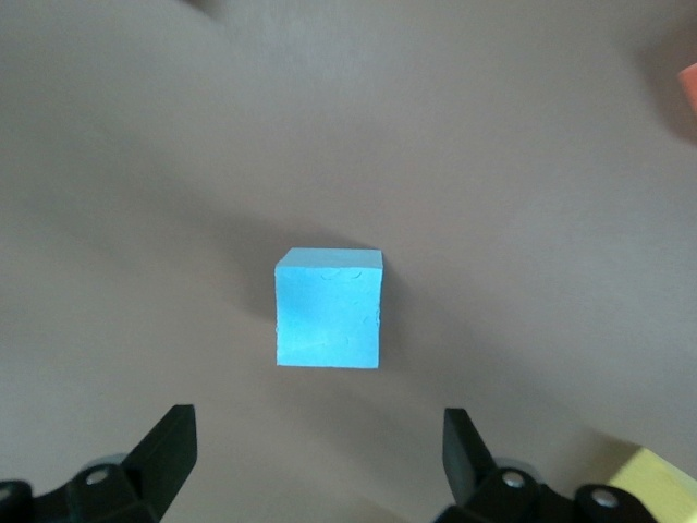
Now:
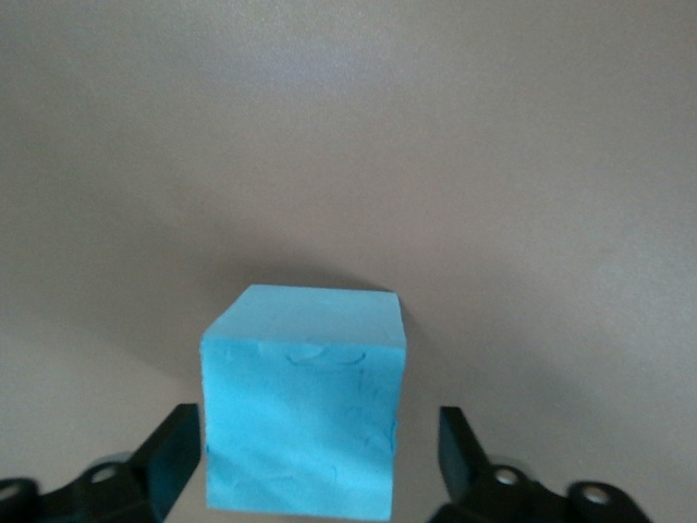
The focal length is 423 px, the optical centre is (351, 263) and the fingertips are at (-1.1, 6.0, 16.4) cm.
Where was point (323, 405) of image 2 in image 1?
[340, 301]
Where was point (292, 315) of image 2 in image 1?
[320, 259]
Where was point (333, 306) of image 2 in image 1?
[343, 255]
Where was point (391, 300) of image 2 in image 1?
[377, 252]
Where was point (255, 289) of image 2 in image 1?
[295, 249]
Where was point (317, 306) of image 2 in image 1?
[333, 256]
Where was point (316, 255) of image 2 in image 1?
[331, 228]
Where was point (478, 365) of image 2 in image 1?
[433, 295]
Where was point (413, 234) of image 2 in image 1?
[390, 214]
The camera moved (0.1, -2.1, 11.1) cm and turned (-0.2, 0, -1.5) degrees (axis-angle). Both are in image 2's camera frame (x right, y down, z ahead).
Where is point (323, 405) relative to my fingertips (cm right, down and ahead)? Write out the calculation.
Same point in image 1: (340, 301)
Lens distortion: small
With the camera's turn undone = (340, 301) rotated by (0.2, 0, 1.5) degrees = (339, 299)
Shift in y = 299 - 405 = -106 px
Pixels from centre = 299 - 263 = 36 px
Depth = (focal length * move down - pixels from centre * move ahead) / shift = (423 * (-2.1) - 36 * 11.1) / (-106) = (-888.3 - 399.6) / (-106) = -1287.9 / (-106) = 12.2 cm
Right of the camera = (x - centre x) * depth / focal length = (323 - 351) * 12.2 / 423 = -0.8 cm
Down from the camera = (y - centre y) * depth / focal length = (405 - 263) * 12.2 / 423 = 4.1 cm
Offset = (right, down, depth) - fingertips = (-0.8, 4.1, 12.2) - (-1.1, 6.0, 16.4) = (0.3, -1.9, -4.2) cm
Between the fingers? no
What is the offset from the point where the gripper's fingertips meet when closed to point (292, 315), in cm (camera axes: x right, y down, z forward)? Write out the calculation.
Same point in image 1: (320, 259)
Lens distortion: small
With the camera's turn undone = (320, 259) rotated by (0.2, 0, 1.5) degrees = (320, 257)
Shift in y = 257 - 315 = -58 px
Pixels from centre = 257 - 263 = -6 px
Depth = (focal length * move down - pixels from centre * move ahead) / shift = (423 * (-2.1) - (-6) * 11.1) / (-58) = (-888.3 - (-66.6)) / (-58) = -821.7 / (-58) = 14.2 cm
Right of the camera = (x - centre x) * depth / focal length = (292 - 351) * 14.2 / 423 = -2.0 cm
Down from the camera = (y - centre y) * depth / focal length = (315 - 263) * 14.2 / 423 = 1.7 cm
Offset = (right, down, depth) - fingertips = (-2.0, 1.7, 14.2) - (-1.1, 6.0, 16.4) = (-0.9, -4.3, -2.2) cm
Between the fingers? no
